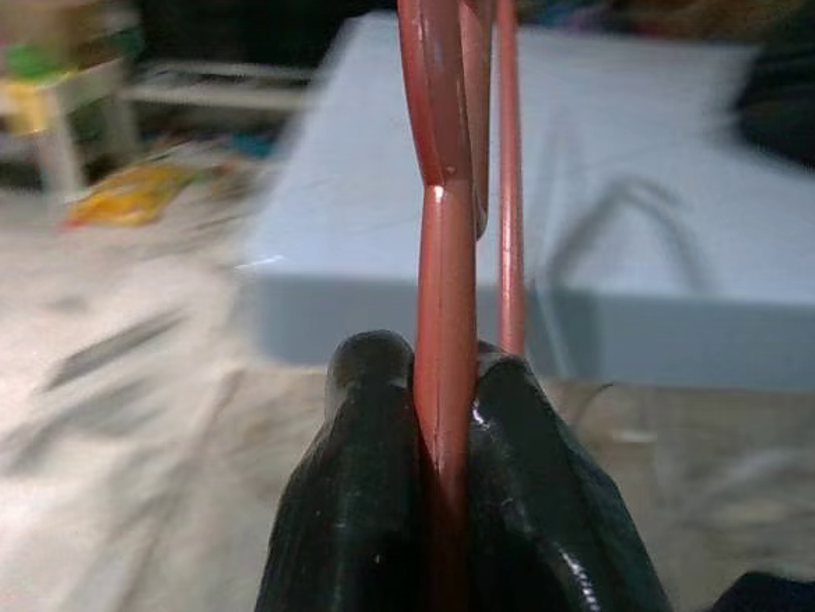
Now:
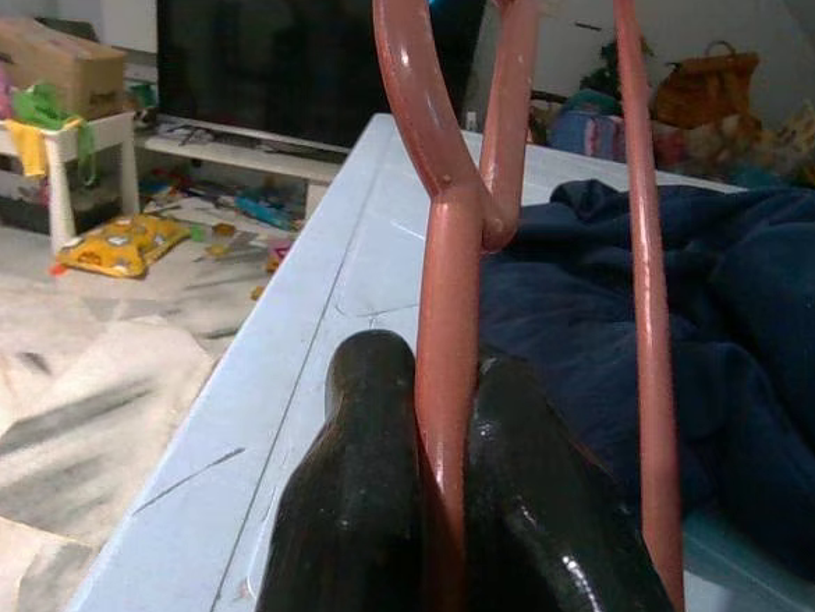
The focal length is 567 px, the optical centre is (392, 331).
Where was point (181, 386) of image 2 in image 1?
[209, 313]
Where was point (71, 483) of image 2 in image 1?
[131, 399]
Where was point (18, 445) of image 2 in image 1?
[77, 373]
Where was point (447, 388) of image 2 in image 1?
moved
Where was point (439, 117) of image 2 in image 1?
moved
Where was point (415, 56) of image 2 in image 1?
moved
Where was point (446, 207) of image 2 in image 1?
moved
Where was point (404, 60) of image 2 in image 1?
moved
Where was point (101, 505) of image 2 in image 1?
[160, 414]
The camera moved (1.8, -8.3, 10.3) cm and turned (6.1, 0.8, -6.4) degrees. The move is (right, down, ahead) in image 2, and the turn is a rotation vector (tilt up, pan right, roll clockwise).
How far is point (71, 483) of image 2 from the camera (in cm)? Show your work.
In image 1: (131, 399)
Lens distortion: small
Corrected for the turn = (131, 399) rotated by (-6.1, -0.8, 6.4) degrees = (108, 431)
Disparity in y = 431 − 483 = -52 px
Pixels from centre = 431 − 331 = 100 px
Depth = (focal length × move down − pixels from centre × move ahead) / disparity = (567 × (-8.3) − 100 × 10.3) / (-52) = (-4706.1 − 1030) / (-52) = -5736.1 / (-52) = 110.3 cm
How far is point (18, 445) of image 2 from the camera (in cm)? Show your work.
In image 1: (77, 373)
Lens distortion: small
Corrected for the turn = (77, 373) rotated by (-6.1, -0.8, 6.4) degrees = (57, 398)
Disparity in y = 398 − 445 = -47 px
Pixels from centre = 398 − 331 = 67 px
Depth = (focal length × move down − pixels from centre × move ahead) / disparity = (567 × (-8.3) − 67 × 10.3) / (-47) = (-4706.1 − 690.1) / (-47) = -5396.2 / (-47) = 114.8 cm
